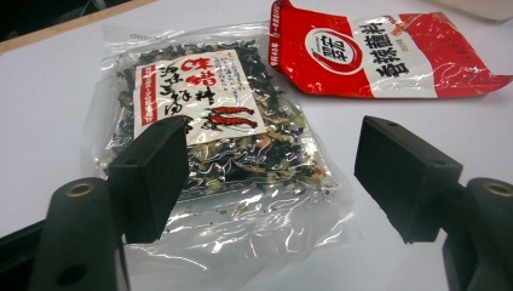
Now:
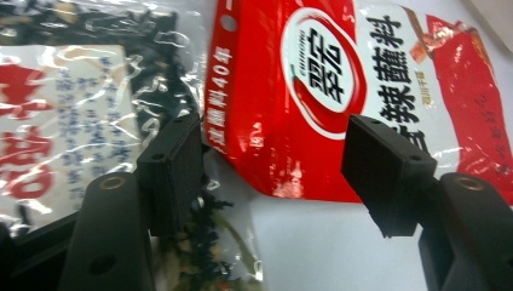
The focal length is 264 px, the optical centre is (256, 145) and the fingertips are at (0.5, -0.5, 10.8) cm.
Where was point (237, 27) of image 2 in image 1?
[280, 36]
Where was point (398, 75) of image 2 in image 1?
[383, 44]
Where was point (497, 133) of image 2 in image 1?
[462, 51]
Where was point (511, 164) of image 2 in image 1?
[477, 65]
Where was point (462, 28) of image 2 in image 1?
[427, 13]
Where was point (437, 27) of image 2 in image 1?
[408, 18]
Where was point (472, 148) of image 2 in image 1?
[443, 62]
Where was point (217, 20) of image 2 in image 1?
[270, 34]
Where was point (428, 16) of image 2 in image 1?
[401, 15]
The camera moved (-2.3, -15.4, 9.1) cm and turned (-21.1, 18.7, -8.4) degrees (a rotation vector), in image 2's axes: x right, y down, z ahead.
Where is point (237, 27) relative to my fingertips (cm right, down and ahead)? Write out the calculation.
In image 1: (280, 36)
Lens distortion: small
Without the rotation = (280, 36) rotated by (21.1, -18.7, 8.4) degrees = (216, -110)
Parallax in y = -110 - 27 = -137 px
Pixels from centre = -110 - 145 = -255 px
Depth = (focal length * move down - pixels from centre * move ahead) / parallax = (264 * (-15.4) - (-255) * 9.1) / (-137) = (-4065.6 - (-2320.5)) / (-137) = -1745.1 / (-137) = 12.7 cm
Right of the camera = (x - centre x) * depth / focal length = (237 - 256) * 12.7 / 264 = -0.9 cm
Down from the camera = (y - centre y) * depth / focal length = (27 - 145) * 12.7 / 264 = -5.7 cm
From the fingertips = (right, down, depth) - fingertips = (-0.9, -5.7, 12.7) - (0.5, -0.5, 10.8) = (-1.4, -5.2, 1.9) cm
If I closed now, would that point be between the fingertips? no
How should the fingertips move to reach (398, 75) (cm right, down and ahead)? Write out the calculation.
In image 1: (383, 44)
Lens distortion: small
Without the rotation = (383, 44) rotated by (21.1, -18.7, 8.4) degrees = (325, -53)
Parallax in y = -53 - 75 = -128 px
Pixels from centre = -53 - 145 = -198 px
Depth = (focal length * move down - pixels from centre * move ahead) / parallax = (264 * (-15.4) - (-198) * 9.1) / (-128) = (-4065.6 - (-1801.8)) / (-128) = -2263.8 / (-128) = 17.7 cm
Right of the camera = (x - centre x) * depth / focal length = (398 - 256) * 17.7 / 264 = 9.5 cm
Down from the camera = (y - centre y) * depth / focal length = (75 - 145) * 17.7 / 264 = -4.7 cm
From the fingertips = (right, down, depth) - fingertips = (9.5, -4.7, 17.7) - (0.5, -0.5, 10.8) = (9.0, -4.2, 6.9) cm
If I closed now, would that point be between the fingertips? no
